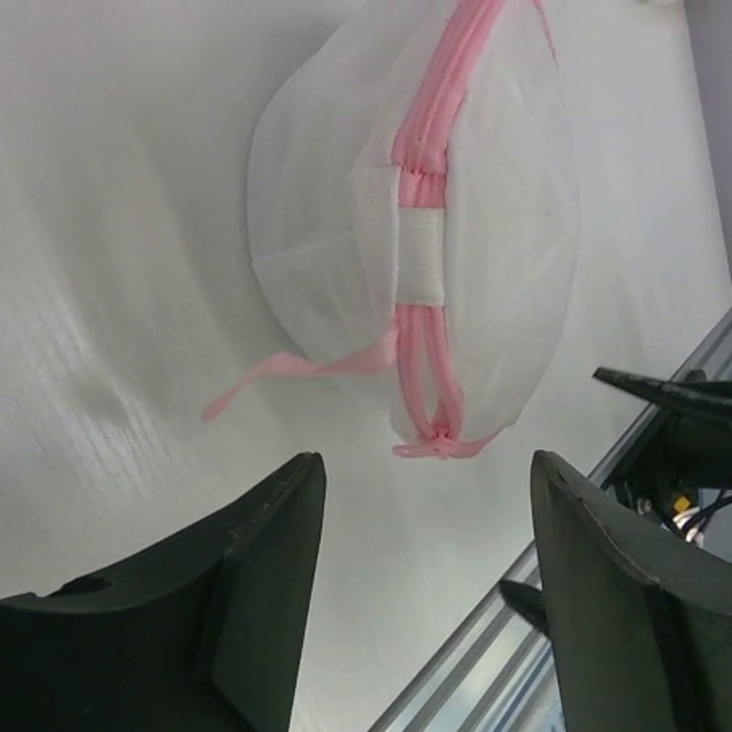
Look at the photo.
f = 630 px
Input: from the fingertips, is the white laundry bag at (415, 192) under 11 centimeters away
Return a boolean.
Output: true
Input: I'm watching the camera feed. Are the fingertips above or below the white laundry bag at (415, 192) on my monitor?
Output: below
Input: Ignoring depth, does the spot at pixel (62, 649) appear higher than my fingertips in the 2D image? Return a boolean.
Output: false
